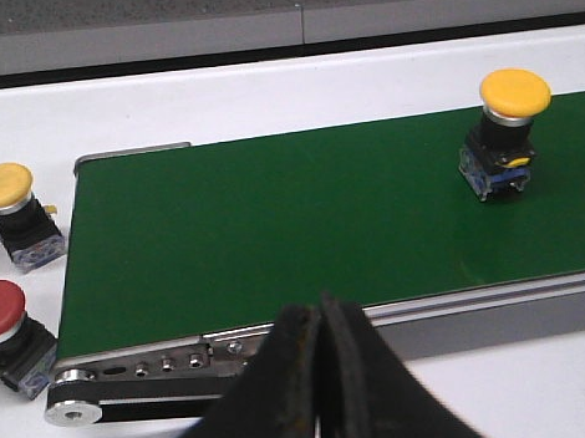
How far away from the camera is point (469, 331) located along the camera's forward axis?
0.380 meters

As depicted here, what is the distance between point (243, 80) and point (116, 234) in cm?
25.5

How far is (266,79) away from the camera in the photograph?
585mm

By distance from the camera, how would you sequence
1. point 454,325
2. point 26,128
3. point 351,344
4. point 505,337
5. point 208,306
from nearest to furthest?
point 351,344
point 208,306
point 454,325
point 505,337
point 26,128

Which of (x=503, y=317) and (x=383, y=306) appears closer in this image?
(x=383, y=306)

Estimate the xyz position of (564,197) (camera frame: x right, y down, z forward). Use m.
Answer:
(0.171, -0.014, 0.382)

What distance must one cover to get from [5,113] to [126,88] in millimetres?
107

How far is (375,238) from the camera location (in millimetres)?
370

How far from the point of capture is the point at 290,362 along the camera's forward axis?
0.089 metres

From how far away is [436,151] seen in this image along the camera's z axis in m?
0.416

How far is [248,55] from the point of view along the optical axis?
604mm

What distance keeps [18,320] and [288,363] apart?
0.298 meters

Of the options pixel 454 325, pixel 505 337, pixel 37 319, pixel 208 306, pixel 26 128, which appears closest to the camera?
pixel 208 306

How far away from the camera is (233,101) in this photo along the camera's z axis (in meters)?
0.565

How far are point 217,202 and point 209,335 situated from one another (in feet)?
0.316

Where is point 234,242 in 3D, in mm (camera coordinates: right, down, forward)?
(-35, 14, 373)

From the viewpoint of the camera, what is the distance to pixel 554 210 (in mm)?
375

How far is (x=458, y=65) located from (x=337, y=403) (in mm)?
548

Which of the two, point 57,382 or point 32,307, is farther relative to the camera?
point 32,307

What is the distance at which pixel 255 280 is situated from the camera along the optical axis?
0.354m

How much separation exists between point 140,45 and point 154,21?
32mm

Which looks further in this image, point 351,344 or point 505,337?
point 505,337

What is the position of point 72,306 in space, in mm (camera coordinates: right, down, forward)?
(-122, 49, 349)
